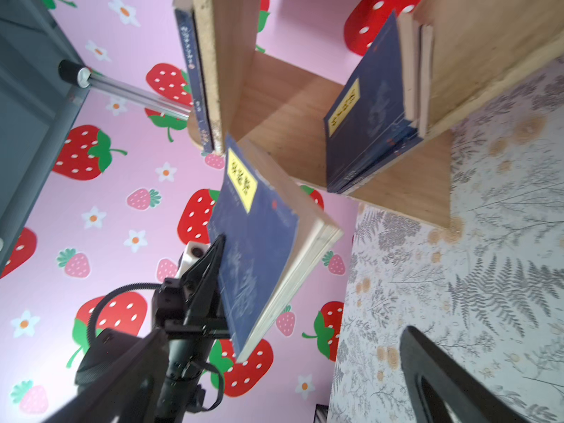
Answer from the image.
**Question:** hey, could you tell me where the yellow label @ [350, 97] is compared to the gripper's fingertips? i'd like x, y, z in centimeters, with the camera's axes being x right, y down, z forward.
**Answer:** (9.2, -19.5, 23.8)

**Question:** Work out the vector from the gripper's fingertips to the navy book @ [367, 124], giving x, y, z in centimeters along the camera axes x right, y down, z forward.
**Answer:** (9.9, -14.4, 19.0)

